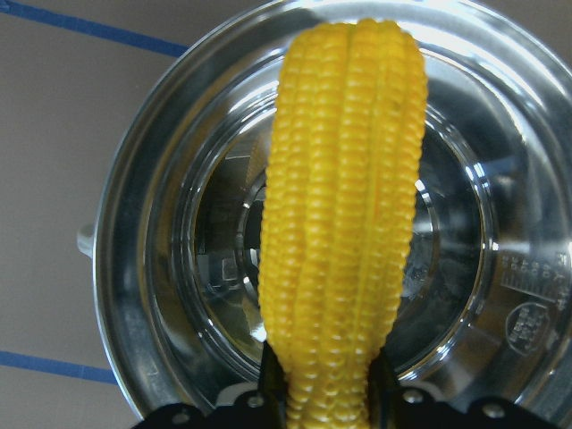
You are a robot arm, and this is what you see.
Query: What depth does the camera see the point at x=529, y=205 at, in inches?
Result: 8.8 inches
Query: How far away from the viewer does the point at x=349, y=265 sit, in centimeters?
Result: 13.0 centimeters
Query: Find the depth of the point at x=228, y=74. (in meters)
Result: 0.179 meters
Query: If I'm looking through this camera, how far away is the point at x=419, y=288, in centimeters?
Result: 28.0 centimeters
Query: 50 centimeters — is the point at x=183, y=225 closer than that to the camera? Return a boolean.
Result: true
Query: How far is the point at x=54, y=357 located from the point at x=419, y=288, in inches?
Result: 10.4 inches
